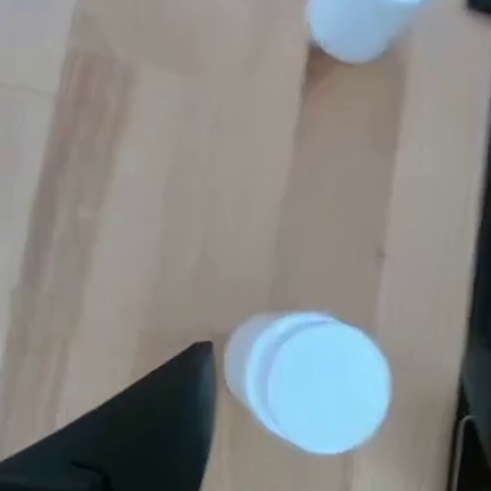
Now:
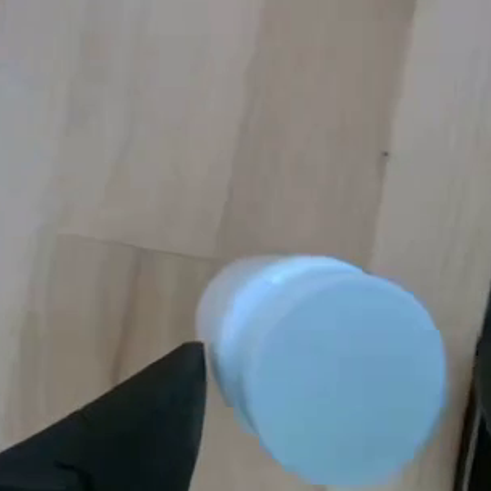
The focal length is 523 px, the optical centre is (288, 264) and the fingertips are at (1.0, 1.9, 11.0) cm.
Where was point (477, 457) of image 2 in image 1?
[461, 473]
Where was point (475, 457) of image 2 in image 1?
[460, 477]
